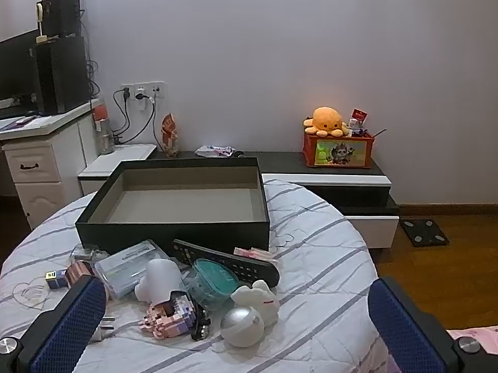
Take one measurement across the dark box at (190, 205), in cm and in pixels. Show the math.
True size: about 30.3 cm
Endpoints: (87, 205), (266, 205)
Size in pixels = 266 - 87 = 179 px
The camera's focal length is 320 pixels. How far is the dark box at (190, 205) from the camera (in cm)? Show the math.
Distance from the camera = focal length * true size / size in pixels = 320 * 30.3 / 179 = 54.2 cm
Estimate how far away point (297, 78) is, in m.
1.508
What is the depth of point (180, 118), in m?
1.634
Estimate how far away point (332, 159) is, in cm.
145.8
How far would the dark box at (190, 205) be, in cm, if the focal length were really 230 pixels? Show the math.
Distance from the camera = focal length * true size / size in pixels = 230 * 30.3 / 179 = 38.9 cm
